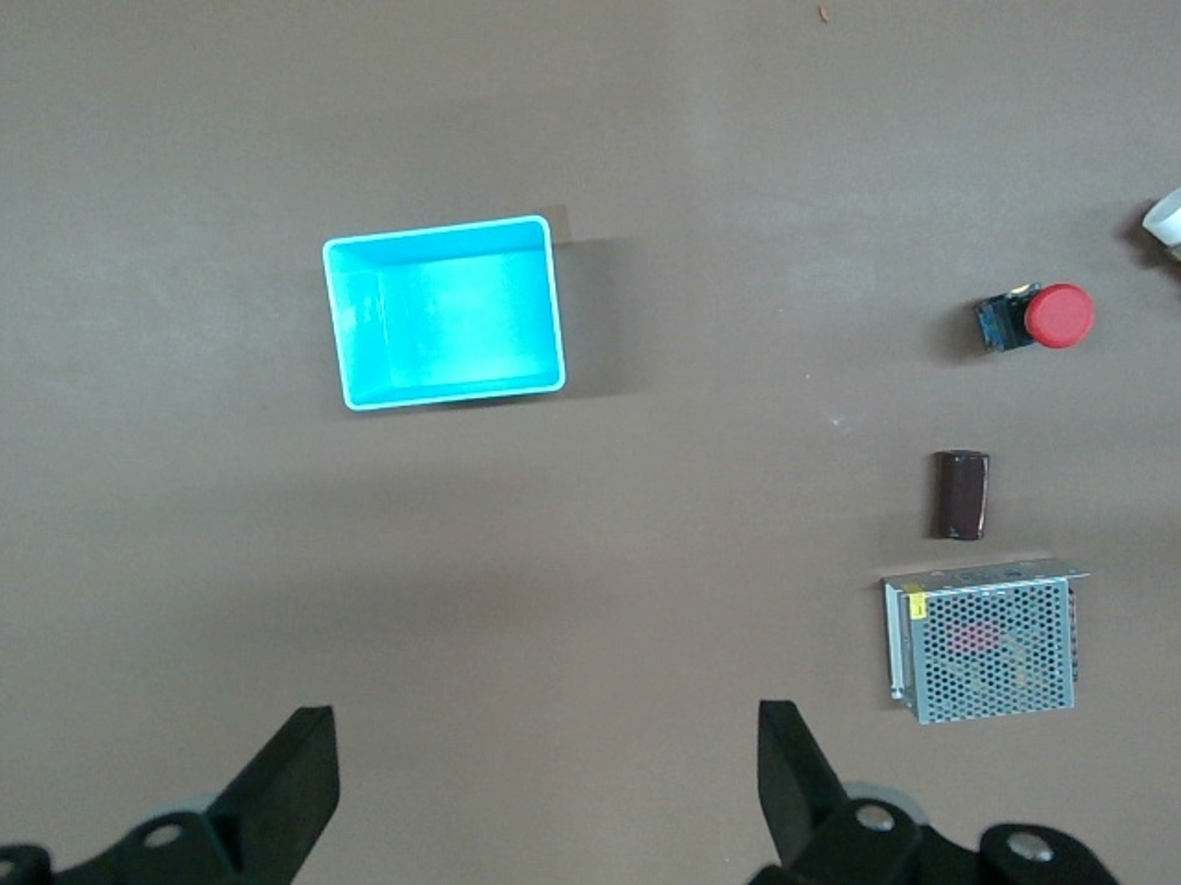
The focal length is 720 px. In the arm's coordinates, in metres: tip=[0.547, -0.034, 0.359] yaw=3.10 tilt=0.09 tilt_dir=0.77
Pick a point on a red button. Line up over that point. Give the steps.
Red button: pixel (1060, 318)
Going straight down, the gripper lands at: (612, 460)
Error right in the image ≈ 0.275 m
Error up in the image ≈ 0.096 m
Image right, in the arm's axes = (cos(yaw), sin(yaw)) = (cos(3.10), sin(3.10)) = (-0.999, 0.042)
Image up, in the arm's axes = (-sin(yaw), cos(yaw)) = (-0.042, -0.999)
Move = error right · image right + error up · image up = 0.275 · (-0.999, 0.042) + 0.096 · (-0.042, -0.999) = (-0.279, -0.084) m
New position = tip + move = (0.547, -0.034) + (-0.279, -0.084) = (0.268, -0.118) m
Length of the move = √((-0.279)² + (-0.084)²) = 0.291 m
Lined up to begin with (within 0.02 m)? 0.291 ≥ 0.02, so no
